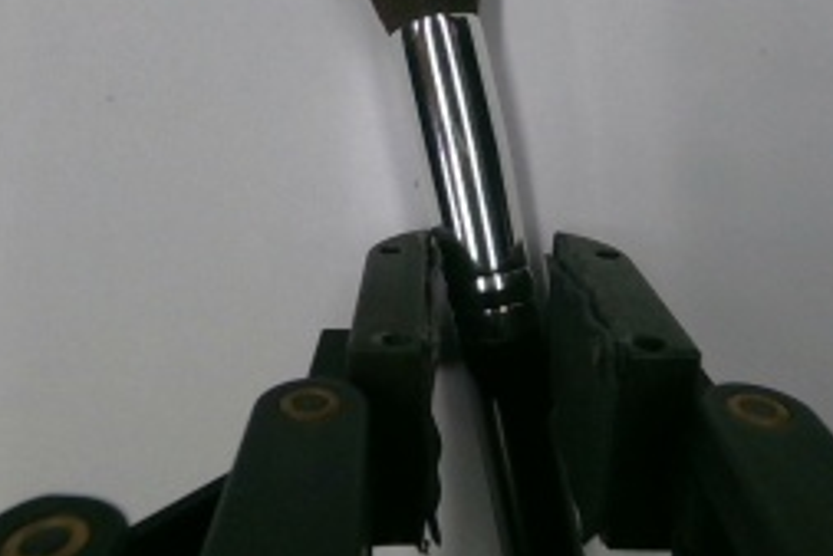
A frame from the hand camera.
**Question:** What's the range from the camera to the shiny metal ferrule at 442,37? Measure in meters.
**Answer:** Around 0.092 meters.

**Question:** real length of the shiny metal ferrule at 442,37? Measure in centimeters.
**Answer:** Approximately 3.9 centimeters.

